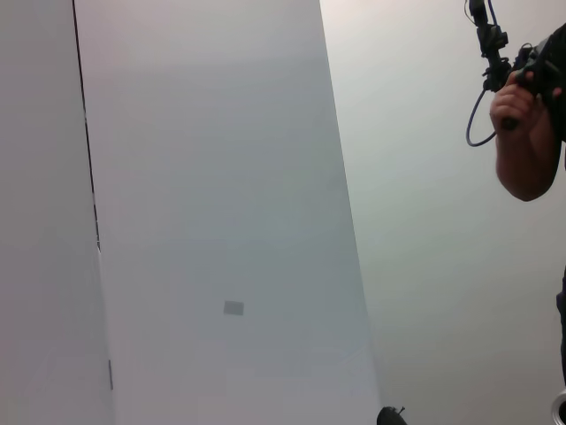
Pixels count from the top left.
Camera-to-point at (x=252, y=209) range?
83.6 cm

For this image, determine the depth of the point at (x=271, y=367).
81.2 cm

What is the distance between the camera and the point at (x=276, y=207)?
83.7 cm

